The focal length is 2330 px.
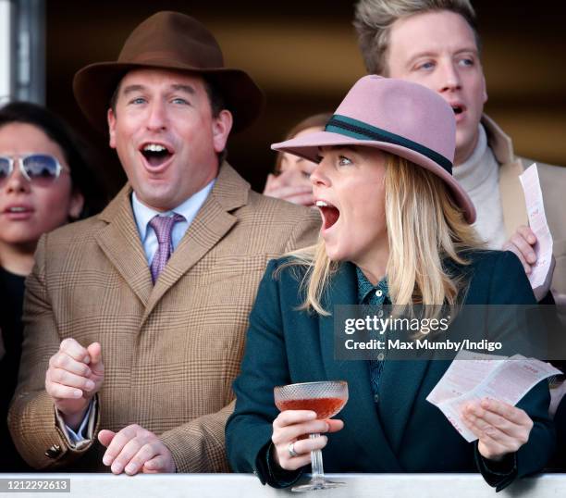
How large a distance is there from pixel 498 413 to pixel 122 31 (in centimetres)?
975

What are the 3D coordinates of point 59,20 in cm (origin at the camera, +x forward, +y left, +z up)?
(1384, 132, 135)

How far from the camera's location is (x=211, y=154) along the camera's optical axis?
7645 millimetres

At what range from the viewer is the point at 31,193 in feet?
27.8

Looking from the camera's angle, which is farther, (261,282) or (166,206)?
(166,206)

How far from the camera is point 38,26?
41.9 feet

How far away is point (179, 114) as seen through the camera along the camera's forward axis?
24.6ft

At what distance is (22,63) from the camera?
12336 millimetres

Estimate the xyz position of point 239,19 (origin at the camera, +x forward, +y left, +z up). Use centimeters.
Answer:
(1459, 27, 143)

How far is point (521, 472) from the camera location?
5027 millimetres

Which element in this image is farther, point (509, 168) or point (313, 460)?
point (509, 168)

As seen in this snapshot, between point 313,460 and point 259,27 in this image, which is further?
point 259,27

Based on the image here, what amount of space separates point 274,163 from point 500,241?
802 cm

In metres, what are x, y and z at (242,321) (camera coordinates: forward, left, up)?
(6.84, 0.12, -0.21)

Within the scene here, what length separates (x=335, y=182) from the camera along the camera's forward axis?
5996 millimetres

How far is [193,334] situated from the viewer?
6859 mm

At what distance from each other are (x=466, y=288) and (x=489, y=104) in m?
9.45

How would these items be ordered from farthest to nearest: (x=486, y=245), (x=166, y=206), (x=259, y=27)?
(x=259, y=27)
(x=166, y=206)
(x=486, y=245)

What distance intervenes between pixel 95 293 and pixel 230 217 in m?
0.50

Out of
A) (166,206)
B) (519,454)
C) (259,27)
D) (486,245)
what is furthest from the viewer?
(259,27)

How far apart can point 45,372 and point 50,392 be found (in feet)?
2.93

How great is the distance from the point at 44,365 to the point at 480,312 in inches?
65.6

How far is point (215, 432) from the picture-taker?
6457 millimetres
